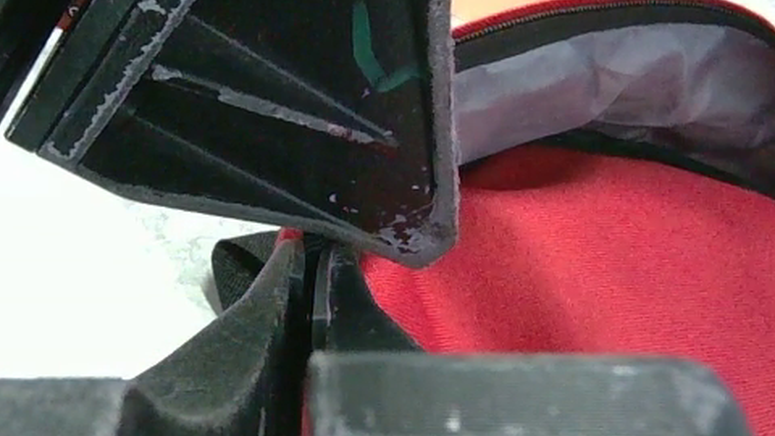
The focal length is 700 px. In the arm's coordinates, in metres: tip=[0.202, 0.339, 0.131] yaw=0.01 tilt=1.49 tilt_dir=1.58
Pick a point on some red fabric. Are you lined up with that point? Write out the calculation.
Red fabric: at (620, 257)
Spot straight below the gripper: (318, 265)
Gap right in the picture ≈ 0.104 m
Gap up in the picture ≈ 0.044 m
Picture right, in the arm's axes = (cos(yaw), sin(yaw)) = (cos(0.01), sin(0.01)) = (1.000, 0.010)
Picture up, in the arm's axes = (-sin(yaw), cos(yaw)) = (-0.010, 1.000)
Move = gap right × picture right + gap up × picture up = 0.104 × (1.000, 0.010) + 0.044 × (-0.010, 1.000) = (0.104, 0.045) m
Target = tip + move = (0.202, 0.339) + (0.104, 0.045) = (0.306, 0.384) m
Length of the move = √(0.104² + 0.045²) = 0.113 m
Lined up (within 0.02 m)? 0.113 ≥ 0.02, so no
